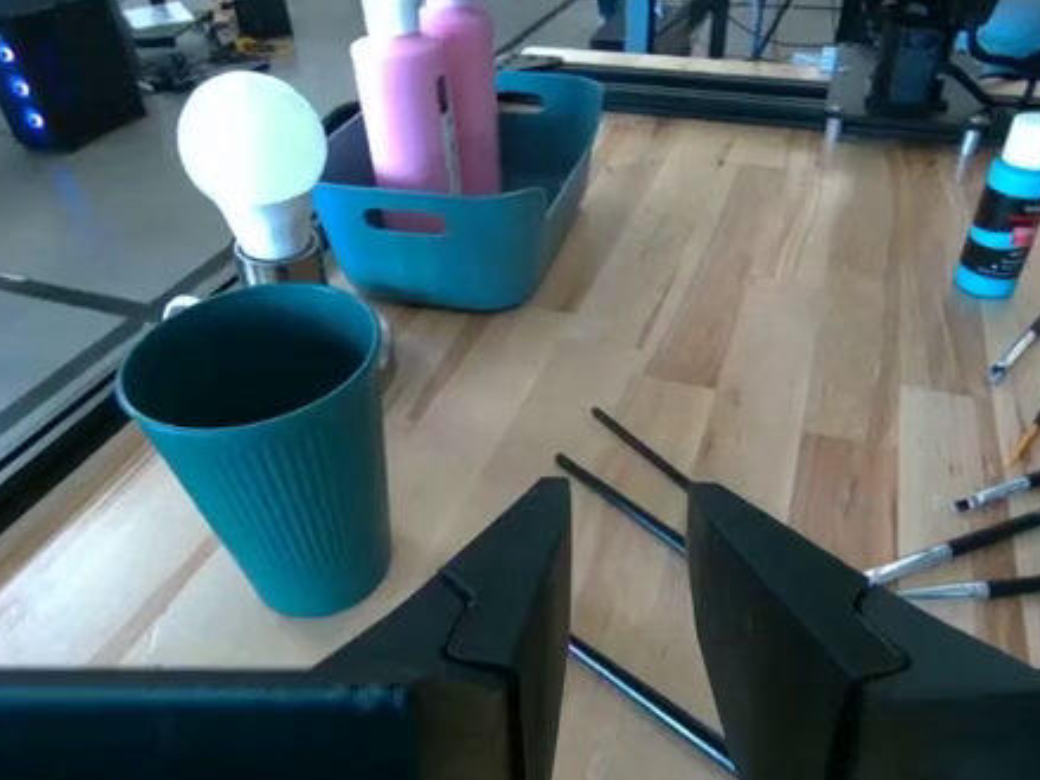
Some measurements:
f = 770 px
1. gripper aperture needed for the white light bulb at (252, 138)? A rough figure will do.
6 centimetres.
2. How much jaw opening does the dark teal cup at (245, 380) require? A rough figure will do.
7 centimetres.
3. From where this photo was taken, how far away is the white light bulb at (252, 138)? A rough figure will do.
31 centimetres.
4. Longest visible extent of the dark teal cup at (245, 380)? A rough figure will do.
11 centimetres.
